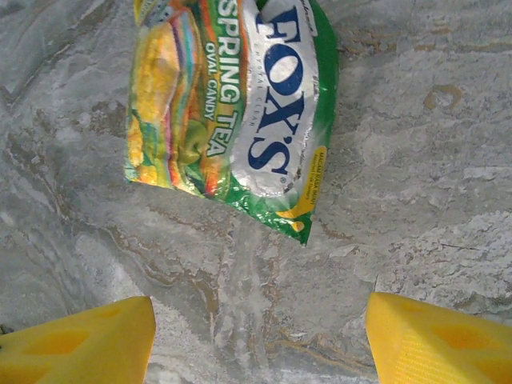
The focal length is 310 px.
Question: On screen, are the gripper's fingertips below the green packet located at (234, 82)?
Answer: Yes.

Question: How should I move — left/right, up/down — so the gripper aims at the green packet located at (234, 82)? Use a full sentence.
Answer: Before approaching the green packet, the arm must first move 1.1 cm to the left and 5.7 cm up.

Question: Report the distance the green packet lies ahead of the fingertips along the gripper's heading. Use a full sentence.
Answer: Only counting the approach direction, the green packet is forward of the fingertip plane by 8.3 cm.

